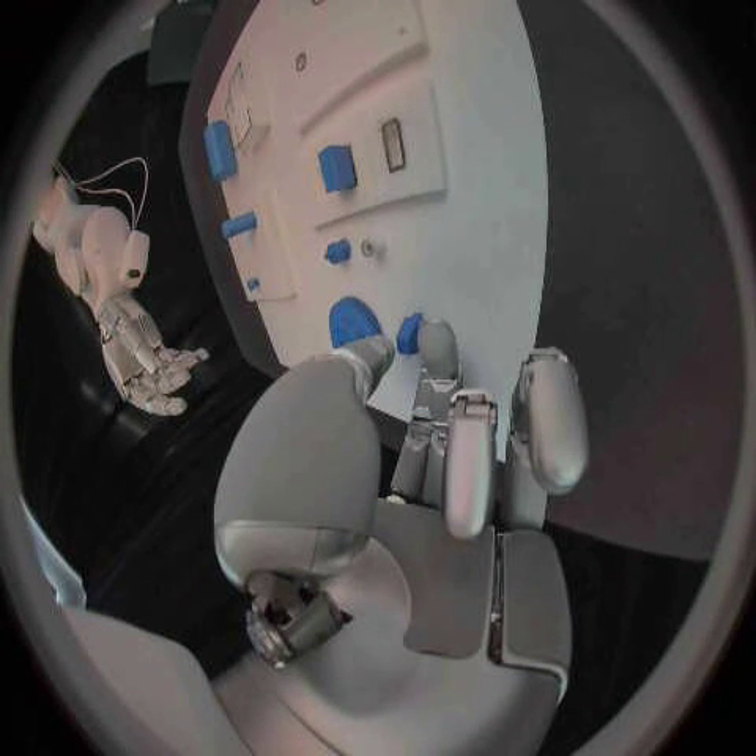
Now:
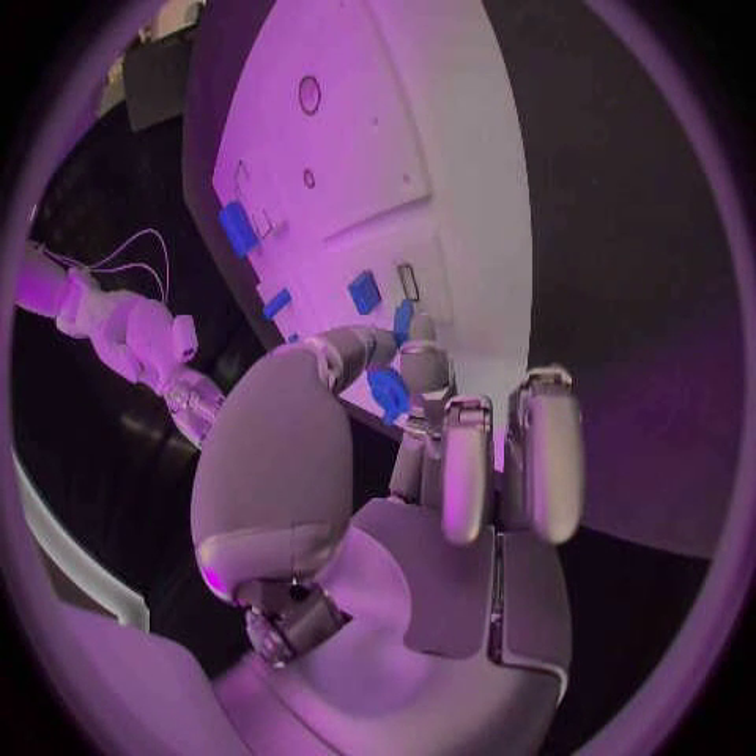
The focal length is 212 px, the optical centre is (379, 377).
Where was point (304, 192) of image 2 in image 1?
[293, 80]
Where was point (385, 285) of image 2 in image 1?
[363, 160]
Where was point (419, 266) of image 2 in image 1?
[408, 122]
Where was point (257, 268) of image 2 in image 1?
[231, 203]
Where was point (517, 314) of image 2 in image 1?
[531, 174]
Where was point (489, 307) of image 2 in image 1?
[494, 168]
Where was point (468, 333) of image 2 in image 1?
[467, 211]
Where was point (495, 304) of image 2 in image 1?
[502, 163]
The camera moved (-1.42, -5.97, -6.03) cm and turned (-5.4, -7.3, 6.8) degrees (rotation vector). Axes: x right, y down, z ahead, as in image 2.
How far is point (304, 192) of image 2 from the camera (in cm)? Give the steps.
Same point in image 1: (293, 80)
Lens distortion: too large to triangulate
Estimated depth ≈ 14.1 cm
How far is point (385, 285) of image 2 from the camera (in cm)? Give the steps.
Same point in image 1: (363, 160)
Lens distortion: too large to triangulate
Estimated depth ≈ 15.5 cm
